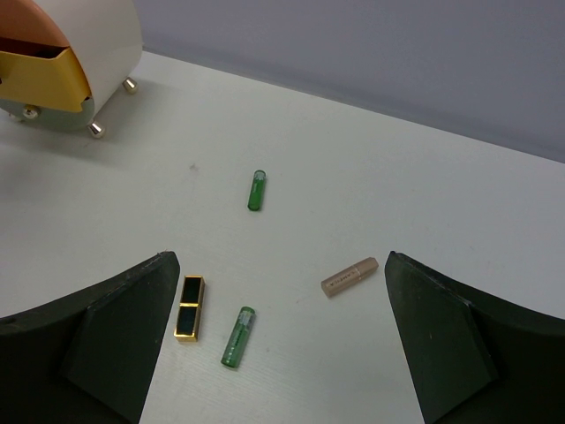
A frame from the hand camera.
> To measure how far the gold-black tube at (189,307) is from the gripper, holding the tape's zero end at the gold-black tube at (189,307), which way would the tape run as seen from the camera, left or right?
right
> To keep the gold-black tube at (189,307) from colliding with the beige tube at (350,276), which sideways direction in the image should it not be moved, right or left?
right
